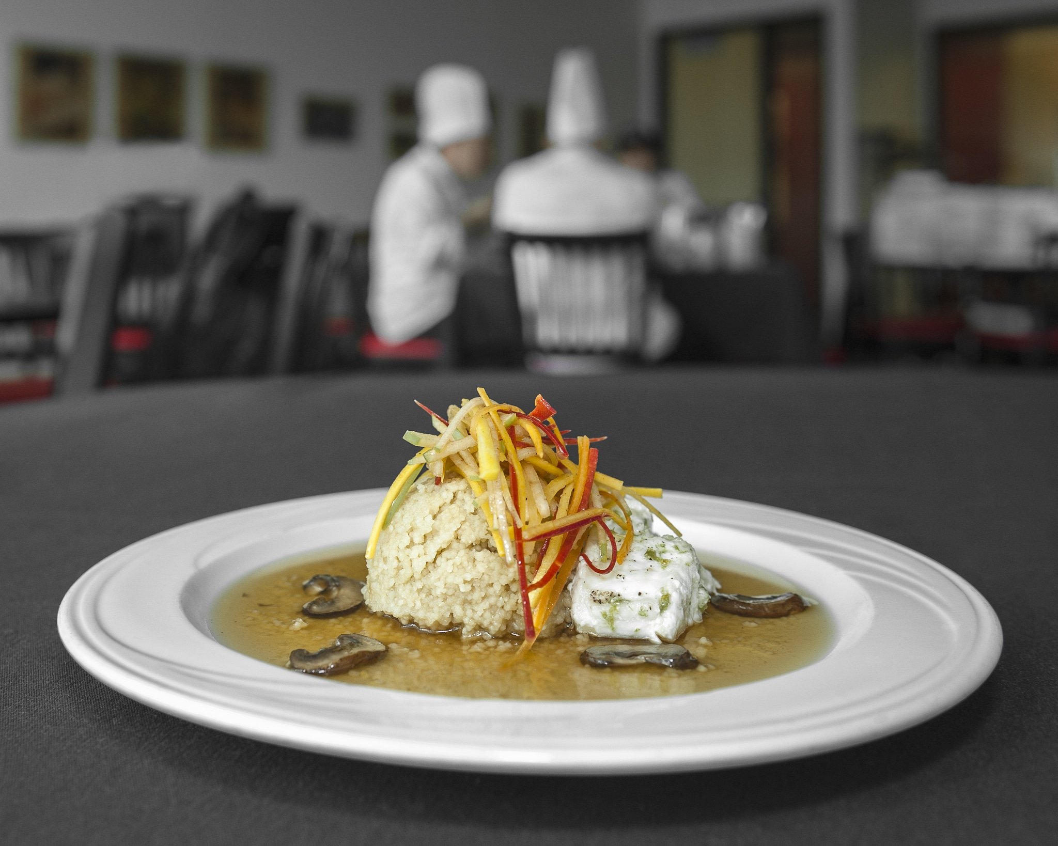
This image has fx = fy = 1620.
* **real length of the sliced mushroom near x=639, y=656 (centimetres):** 3.6
